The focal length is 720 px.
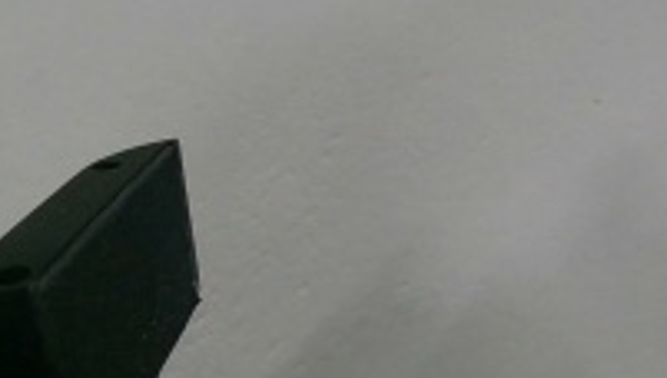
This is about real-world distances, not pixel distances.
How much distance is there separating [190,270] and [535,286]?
2.50 inches

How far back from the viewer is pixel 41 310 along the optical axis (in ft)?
0.239

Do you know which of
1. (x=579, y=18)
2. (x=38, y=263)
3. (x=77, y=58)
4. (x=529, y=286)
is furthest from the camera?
(x=77, y=58)

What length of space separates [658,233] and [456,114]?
4.7 cm

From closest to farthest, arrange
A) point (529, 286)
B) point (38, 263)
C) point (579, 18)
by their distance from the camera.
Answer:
point (38, 263), point (529, 286), point (579, 18)

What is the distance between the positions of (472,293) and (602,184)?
0.111ft

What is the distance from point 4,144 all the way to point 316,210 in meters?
0.077

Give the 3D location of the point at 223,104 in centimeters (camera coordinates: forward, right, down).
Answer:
(16.4, -2.4, -1.9)

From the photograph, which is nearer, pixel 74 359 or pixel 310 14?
pixel 74 359

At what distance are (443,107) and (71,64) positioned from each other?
0.295 ft

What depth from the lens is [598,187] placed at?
0.137 meters

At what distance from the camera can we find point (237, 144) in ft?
0.522

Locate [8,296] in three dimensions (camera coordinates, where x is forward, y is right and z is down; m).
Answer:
(0.073, -0.031, 0.010)

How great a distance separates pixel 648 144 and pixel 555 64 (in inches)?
1.04

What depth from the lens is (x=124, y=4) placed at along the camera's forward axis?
0.183 m

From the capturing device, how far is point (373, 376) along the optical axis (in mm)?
131

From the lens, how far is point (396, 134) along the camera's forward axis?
0.151 metres

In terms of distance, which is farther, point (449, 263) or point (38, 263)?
point (449, 263)

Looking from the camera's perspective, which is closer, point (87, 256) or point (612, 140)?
point (87, 256)

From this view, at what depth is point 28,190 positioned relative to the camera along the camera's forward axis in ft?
0.545

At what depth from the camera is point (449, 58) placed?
0.156m

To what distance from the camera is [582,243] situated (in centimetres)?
13.3

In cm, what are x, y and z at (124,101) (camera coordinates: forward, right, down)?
(17.1, -4.7, -2.0)
